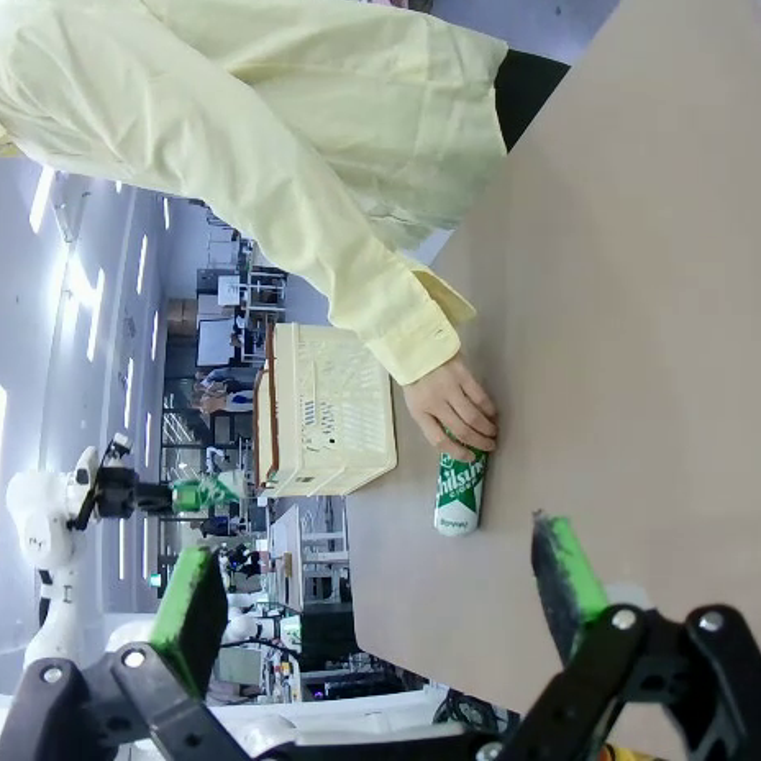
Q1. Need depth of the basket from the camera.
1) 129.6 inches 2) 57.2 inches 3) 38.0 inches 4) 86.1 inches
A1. 3)

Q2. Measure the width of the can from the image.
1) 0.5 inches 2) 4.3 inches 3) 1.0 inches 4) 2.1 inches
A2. 4)

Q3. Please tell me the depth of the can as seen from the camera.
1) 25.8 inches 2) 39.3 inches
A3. 1)

